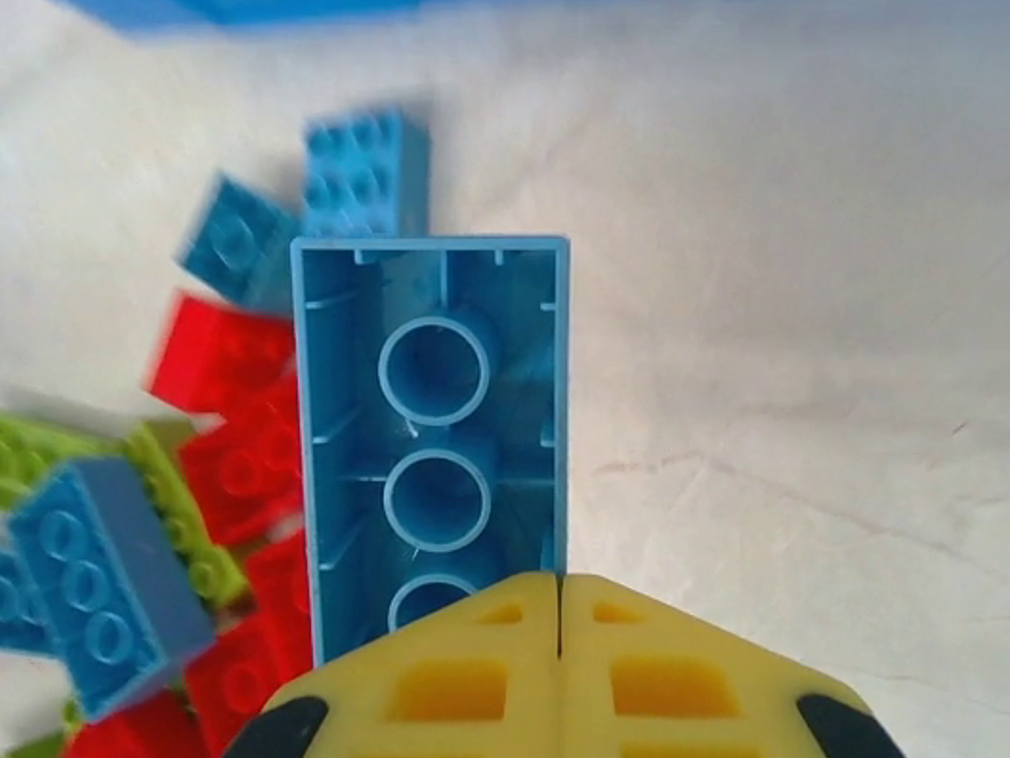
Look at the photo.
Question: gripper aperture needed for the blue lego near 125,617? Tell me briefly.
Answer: 0.036 meters or so.

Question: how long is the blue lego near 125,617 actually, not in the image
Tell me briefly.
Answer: Approximately 0.067 meters.

